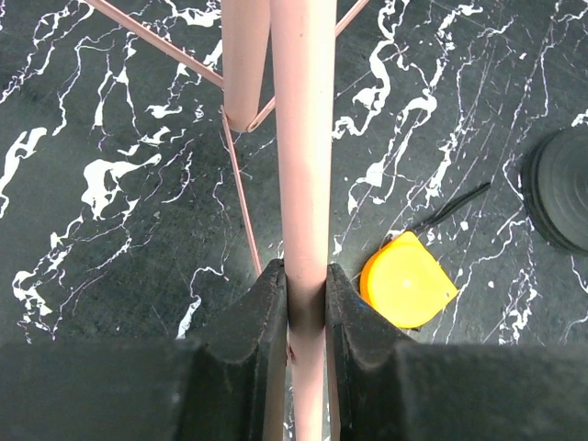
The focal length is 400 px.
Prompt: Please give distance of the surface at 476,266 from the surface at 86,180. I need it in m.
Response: 0.282 m

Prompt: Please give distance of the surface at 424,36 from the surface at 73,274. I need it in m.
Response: 0.316 m

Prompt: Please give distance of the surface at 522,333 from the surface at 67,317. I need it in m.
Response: 0.317 m

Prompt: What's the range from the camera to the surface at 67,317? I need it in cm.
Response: 24.9 cm

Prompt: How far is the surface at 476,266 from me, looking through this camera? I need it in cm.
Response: 29.5 cm

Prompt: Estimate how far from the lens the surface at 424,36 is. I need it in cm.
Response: 32.3 cm

